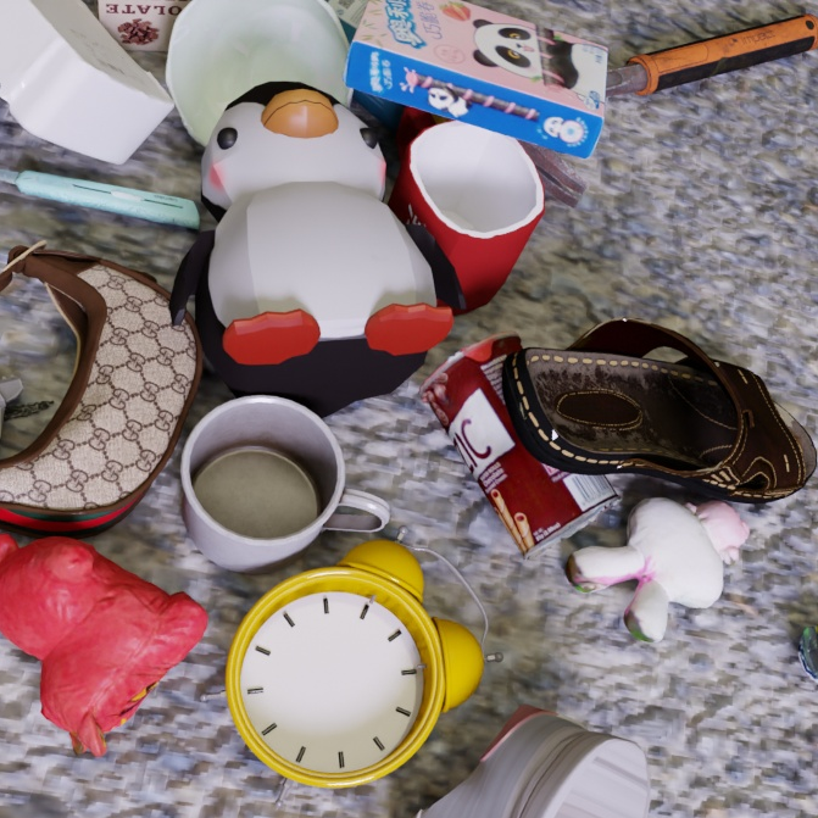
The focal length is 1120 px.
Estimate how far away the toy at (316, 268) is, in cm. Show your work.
Edge pixels: (316, 88), (316, 413)
Real size ~ 18.6 cm
Apparent size = 413 - 88 = 325 px
Distance = focal length * real size / apparent size = 1120 * 18.6 / 325 = 64.1 cm
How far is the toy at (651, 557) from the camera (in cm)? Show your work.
Edge pixels: (624, 619), (748, 526)
Real size ~ 9.6 cm
Apparent size = sqrt((748 - 624)**2 + (619 - 526)**2) = 155 px
Distance = focal length * real size / apparent size = 1120 * 9.6 / 155 = 69.4 cm
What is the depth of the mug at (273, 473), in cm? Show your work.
Edge pixels: (181, 506), (389, 506)
Real size ~ 11.5 cm
Apparent size = 389 - 181 = 208 px
Distance = focal length * real size / apparent size = 1120 * 11.5 / 208 = 61.9 cm
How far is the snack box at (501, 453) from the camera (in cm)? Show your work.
Edge pixels: (459, 351), (575, 533)
Real size ~ 12.9 cm
Apparent size = sqrt((575 - 459)**2 + (533 - 351)**2) = 216 px
Distance = focal length * real size / apparent size = 1120 * 12.9 / 216 = 66.9 cm
